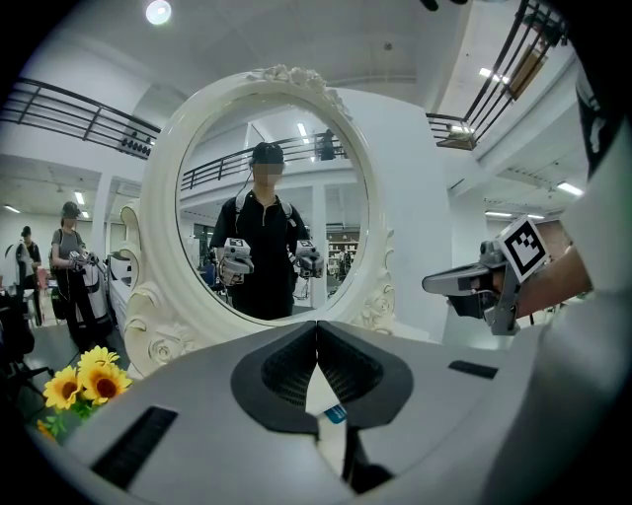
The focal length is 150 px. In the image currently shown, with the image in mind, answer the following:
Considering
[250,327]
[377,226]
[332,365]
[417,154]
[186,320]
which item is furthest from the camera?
[417,154]

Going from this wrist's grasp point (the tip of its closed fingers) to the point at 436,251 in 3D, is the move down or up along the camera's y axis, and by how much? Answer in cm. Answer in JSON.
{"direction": "up", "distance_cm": 5.4}

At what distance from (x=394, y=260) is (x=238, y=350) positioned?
29.08 inches

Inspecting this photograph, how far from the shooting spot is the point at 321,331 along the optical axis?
0.320 ft

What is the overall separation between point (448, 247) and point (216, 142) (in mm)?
5681

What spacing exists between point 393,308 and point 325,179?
283.4 centimetres

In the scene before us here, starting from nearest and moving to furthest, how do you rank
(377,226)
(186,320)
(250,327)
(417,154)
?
(186,320) → (250,327) → (377,226) → (417,154)

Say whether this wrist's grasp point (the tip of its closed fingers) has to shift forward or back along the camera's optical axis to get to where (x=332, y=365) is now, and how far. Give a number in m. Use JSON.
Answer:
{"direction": "back", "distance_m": 0.023}

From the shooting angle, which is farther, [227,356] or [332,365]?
[332,365]

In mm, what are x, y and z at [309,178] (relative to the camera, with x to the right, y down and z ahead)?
(-134, -1482, 2832)

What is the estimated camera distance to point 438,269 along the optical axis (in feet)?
2.057

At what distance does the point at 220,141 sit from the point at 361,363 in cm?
553.4

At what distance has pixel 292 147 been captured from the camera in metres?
3.087

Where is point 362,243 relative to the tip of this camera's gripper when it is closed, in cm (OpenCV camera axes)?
(12.6, -7.6, 30.7)

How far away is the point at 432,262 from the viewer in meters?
0.636

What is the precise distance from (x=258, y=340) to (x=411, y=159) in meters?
0.957

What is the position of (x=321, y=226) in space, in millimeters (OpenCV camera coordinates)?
(103, -492, 2918)

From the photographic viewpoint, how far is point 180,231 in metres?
0.189

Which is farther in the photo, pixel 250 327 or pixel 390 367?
pixel 250 327

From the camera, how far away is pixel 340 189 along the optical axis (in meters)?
2.853

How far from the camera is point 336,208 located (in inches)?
115.17

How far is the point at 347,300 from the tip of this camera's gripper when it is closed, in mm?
258

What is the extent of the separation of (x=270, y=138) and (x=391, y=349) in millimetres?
4601

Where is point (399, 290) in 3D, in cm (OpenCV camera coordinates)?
(40.9, 19.5, 66.6)

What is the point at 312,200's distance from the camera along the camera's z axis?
2910 millimetres

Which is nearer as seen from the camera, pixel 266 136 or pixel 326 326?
pixel 326 326

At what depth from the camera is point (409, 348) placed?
0.200 ft
